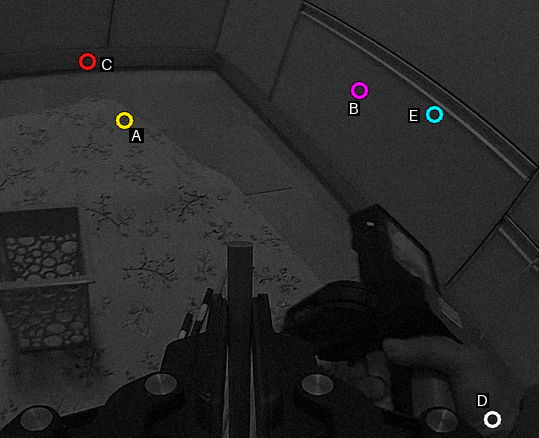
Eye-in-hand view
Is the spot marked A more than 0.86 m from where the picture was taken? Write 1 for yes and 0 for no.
0
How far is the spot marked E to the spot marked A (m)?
0.593 m.
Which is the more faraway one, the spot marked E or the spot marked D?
The spot marked E.
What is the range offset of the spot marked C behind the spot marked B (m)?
0.251 m.
